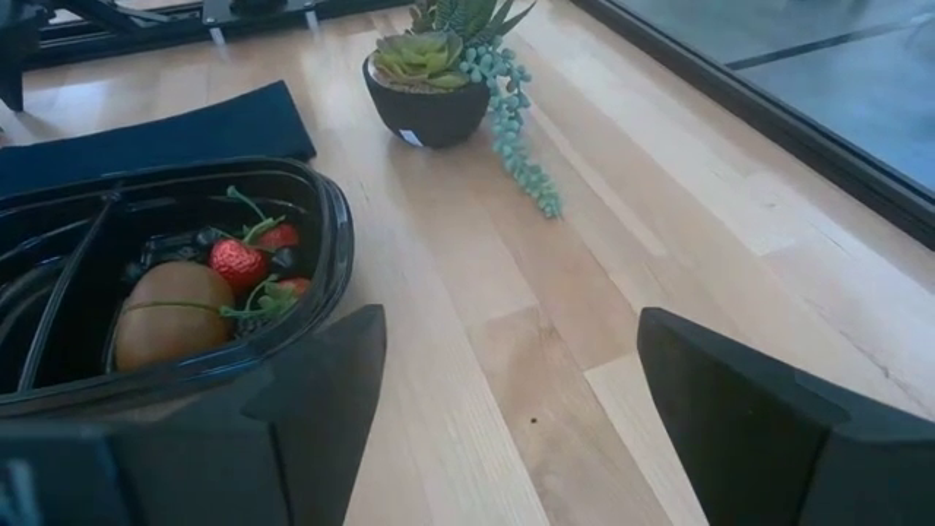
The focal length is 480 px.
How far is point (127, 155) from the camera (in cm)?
35.9
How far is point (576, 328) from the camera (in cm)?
26.1
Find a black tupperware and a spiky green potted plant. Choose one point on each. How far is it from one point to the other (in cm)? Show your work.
Black tupperware: at (82, 228), depth ≈ 28.3 cm
Spiky green potted plant: at (482, 78), depth ≈ 33.2 cm
Gap across the image ≈ 26.5 cm
Depth gap = 33.2 - 28.3 = 4.9 cm
Total distance = sqrt(gap across the image^2 + depth gap^2) = sqrt(26.5^2 + 4.9^2) = 26.9 cm
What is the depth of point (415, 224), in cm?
32.0
